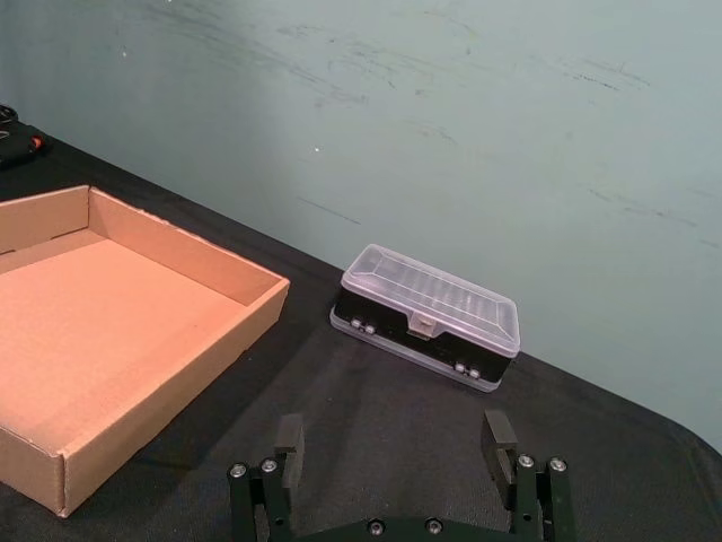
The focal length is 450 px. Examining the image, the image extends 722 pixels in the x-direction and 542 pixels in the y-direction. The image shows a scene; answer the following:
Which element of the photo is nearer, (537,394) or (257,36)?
(537,394)

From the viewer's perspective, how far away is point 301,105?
71.4 cm

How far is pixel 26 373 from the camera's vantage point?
0.817 ft

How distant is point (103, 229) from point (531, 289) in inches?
23.00

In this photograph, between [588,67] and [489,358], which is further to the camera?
[588,67]

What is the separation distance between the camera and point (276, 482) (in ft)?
0.42

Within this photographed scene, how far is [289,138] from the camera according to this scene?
0.74 meters

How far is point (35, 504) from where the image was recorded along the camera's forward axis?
197mm

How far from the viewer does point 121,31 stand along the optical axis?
2.557 feet

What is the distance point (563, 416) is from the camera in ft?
1.25

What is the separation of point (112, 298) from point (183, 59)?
0.59 meters

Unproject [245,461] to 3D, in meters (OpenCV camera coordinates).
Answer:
(-0.064, 0.106, 0.249)

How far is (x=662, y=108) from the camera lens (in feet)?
1.82

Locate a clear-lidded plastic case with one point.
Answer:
[429,317]

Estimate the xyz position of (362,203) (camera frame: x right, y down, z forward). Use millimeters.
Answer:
(5, -113, 739)

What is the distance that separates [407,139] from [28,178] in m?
0.48

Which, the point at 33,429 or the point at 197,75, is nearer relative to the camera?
the point at 33,429

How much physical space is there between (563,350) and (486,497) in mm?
495
